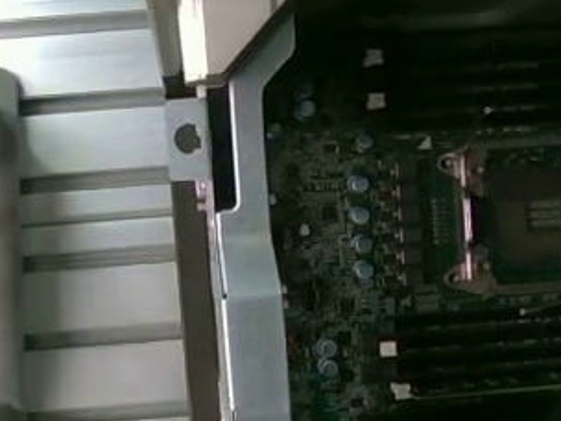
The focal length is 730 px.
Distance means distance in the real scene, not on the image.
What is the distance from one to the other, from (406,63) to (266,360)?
200 millimetres

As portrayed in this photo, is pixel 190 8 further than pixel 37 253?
No

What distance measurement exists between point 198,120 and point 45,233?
17.5cm

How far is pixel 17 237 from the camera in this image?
35.4cm

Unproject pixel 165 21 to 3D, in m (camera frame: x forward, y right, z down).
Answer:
(0.239, -0.038, -0.062)

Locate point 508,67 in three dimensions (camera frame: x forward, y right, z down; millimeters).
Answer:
(367, 109, -69)

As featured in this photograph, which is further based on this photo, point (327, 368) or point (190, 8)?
point (327, 368)

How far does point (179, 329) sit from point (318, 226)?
0.087 metres

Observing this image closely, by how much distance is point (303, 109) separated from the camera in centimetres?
35.4

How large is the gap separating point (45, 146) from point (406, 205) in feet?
0.596

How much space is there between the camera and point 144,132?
36.7 centimetres

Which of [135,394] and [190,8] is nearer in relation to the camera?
[190,8]

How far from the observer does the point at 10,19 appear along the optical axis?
1.190 feet

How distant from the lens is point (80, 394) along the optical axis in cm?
35.7

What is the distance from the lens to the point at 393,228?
1.176ft

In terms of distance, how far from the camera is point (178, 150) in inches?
8.56

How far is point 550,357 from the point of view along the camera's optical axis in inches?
14.21

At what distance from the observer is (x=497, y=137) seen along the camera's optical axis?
36.6cm

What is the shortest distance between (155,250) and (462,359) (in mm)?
159

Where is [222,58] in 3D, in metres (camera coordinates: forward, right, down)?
(0.207, -0.017, -0.043)

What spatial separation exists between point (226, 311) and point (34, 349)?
0.195m
